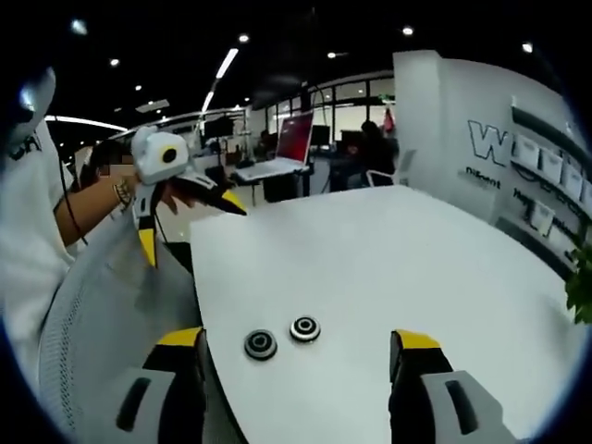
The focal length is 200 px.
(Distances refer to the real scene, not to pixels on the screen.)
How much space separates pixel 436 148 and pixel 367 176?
0.839 m

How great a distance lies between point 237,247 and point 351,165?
2004 millimetres

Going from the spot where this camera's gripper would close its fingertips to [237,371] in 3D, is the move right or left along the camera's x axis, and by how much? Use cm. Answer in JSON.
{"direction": "left", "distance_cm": 8.3}

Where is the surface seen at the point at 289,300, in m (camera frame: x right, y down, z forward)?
(-0.016, 0.111, 0.318)

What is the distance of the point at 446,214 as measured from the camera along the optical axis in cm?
71.4

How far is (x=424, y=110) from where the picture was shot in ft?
4.905

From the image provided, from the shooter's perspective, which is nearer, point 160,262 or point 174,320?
point 174,320

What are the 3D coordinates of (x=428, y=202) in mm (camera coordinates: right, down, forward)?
(671, -168, 841)

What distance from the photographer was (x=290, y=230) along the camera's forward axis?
1.751 ft

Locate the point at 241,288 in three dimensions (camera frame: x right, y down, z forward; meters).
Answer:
(-0.104, 0.098, 0.338)

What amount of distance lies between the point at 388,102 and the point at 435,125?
1545mm

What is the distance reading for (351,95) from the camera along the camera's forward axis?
3117 millimetres

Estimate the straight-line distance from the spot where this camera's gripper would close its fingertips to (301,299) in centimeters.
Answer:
20.0

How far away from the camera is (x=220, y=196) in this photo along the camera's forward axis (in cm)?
27.5

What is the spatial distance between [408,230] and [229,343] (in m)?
0.572

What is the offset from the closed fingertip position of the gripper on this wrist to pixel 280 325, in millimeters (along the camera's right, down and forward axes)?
(-31, 74, 146)

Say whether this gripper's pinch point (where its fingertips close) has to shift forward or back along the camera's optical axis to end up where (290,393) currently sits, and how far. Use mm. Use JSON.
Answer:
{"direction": "forward", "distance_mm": 52}

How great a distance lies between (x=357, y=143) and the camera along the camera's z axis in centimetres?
208.5

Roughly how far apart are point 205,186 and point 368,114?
373.5 cm

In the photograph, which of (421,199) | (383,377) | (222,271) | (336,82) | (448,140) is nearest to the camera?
(383,377)

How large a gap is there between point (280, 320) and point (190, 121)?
19.416ft

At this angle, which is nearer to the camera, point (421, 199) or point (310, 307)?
point (310, 307)

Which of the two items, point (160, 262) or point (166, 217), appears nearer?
point (160, 262)

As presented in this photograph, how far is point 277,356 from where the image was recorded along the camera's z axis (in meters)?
0.224

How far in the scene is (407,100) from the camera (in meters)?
1.646

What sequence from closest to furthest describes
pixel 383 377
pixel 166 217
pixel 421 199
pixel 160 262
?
pixel 383 377 < pixel 160 262 < pixel 421 199 < pixel 166 217

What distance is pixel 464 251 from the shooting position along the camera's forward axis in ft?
1.456
